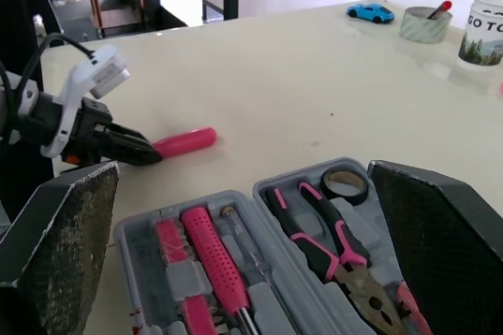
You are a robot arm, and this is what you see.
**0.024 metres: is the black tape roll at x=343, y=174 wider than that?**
yes

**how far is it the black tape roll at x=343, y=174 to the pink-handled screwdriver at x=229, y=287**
Roughly 17.0 centimetres.

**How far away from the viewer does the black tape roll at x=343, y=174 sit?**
The black tape roll at x=343, y=174 sits about 35.8 centimetres away.

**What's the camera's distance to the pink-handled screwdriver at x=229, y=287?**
26.4 centimetres.

